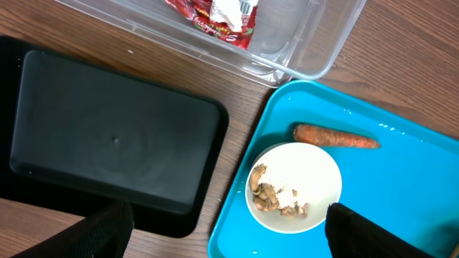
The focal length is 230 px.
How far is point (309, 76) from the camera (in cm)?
20.7
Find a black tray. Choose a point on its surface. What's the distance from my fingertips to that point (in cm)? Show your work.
Where the fingertips would meet: pixel (228, 212), depth ≈ 9.5 cm
Black tray: pixel (118, 137), depth ≈ 30.9 cm
Forward = object depth - fingertip depth = 30.9 - 9.5 = 21.4 cm
Right of the fingertips ≈ -14.8 cm
Down from the fingertips ≈ -2.4 cm
Distance = sqrt(forward^2 + right^2 + down^2) = sqrt(21.4^2 + (-14.8)^2 + (-2.4)^2) = 26.1 cm
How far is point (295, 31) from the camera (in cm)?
29.3
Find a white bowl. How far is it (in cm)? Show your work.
Pixel: (306, 160)
Opposite edges: (246, 188), (341, 188)
Size in pixels = 341 - 246 = 95 px
True size ≈ 11.8 cm
Depth = focal length * true size / size in pixels = 230 * 11.8 / 95 = 28.6 cm
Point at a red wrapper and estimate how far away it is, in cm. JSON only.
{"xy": [191, 10], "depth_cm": 24.7}
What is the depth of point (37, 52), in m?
0.280
